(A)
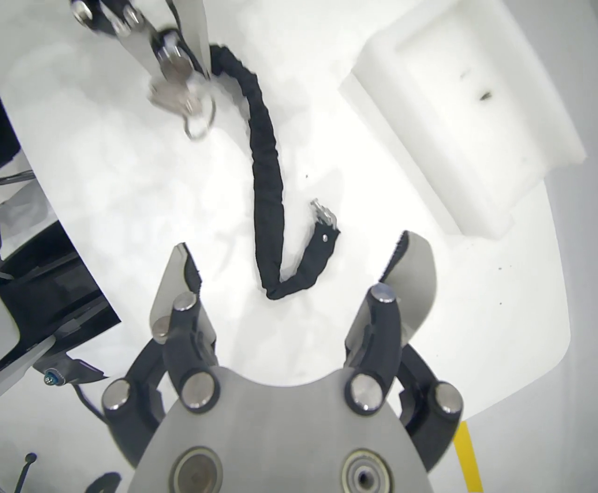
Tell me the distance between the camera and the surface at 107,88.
Roughly 24.8 centimeters
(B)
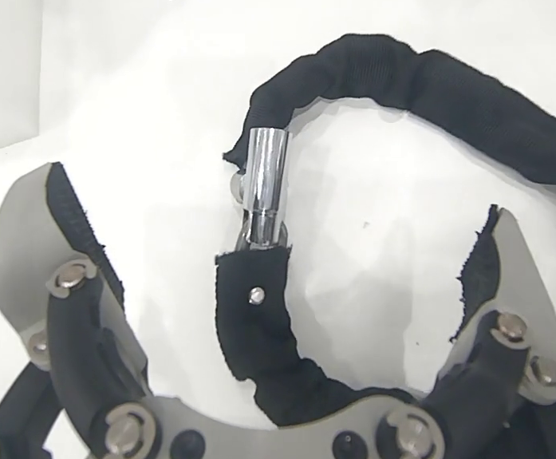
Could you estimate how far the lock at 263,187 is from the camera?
Roughly 16.1 centimeters
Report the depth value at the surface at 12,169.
Roughly 22.1 centimeters
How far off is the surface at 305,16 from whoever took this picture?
Roughly 22.2 centimeters
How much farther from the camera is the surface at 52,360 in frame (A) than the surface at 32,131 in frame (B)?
35.7 centimeters
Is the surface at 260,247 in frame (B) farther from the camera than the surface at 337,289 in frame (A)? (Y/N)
N
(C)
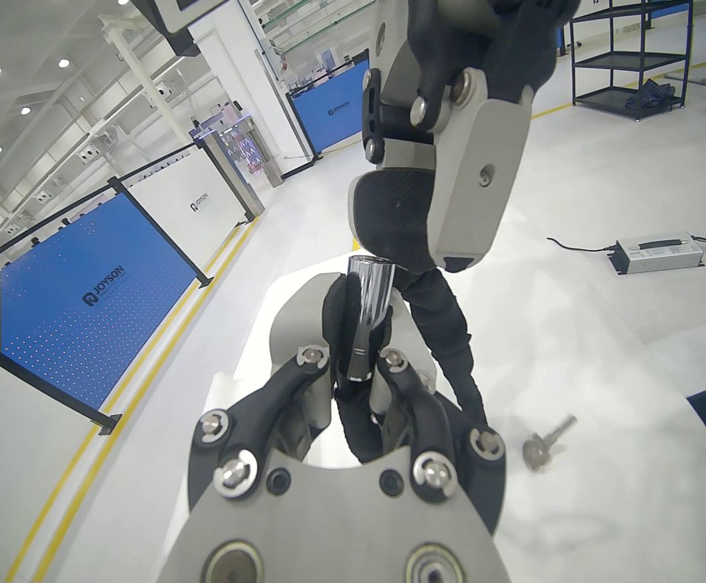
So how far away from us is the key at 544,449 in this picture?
Roughly 24.0 centimeters
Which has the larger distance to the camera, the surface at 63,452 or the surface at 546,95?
The surface at 546,95
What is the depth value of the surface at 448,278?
Roughly 45.6 centimeters
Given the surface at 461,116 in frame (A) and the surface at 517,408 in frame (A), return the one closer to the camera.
The surface at 461,116 in frame (A)
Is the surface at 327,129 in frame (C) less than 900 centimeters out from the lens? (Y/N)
Y
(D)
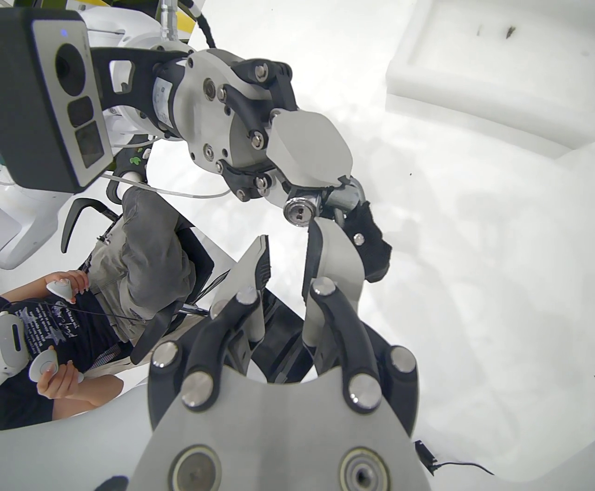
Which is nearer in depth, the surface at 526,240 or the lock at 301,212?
The lock at 301,212
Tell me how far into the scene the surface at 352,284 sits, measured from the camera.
Roughly 9.6 centimeters
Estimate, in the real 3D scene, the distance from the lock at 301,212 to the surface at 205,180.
Roughly 42.2 centimeters
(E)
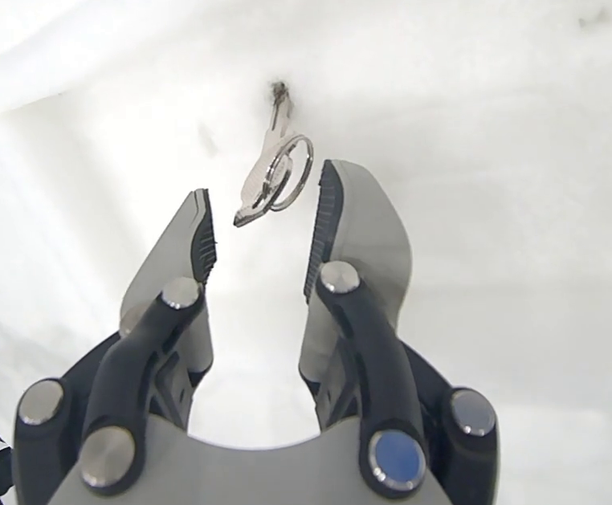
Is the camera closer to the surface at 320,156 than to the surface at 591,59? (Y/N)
N
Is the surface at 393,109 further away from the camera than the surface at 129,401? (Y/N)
Y
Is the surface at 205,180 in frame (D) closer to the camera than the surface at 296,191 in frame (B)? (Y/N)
N
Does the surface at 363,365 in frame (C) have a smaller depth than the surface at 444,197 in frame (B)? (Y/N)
Y
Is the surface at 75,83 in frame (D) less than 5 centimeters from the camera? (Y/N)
N
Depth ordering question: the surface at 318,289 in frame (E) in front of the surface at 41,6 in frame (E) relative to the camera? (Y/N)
Y
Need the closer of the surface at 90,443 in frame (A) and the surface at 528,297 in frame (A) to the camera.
The surface at 528,297 in frame (A)
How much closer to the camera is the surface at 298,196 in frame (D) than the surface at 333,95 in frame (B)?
7.4 centimeters
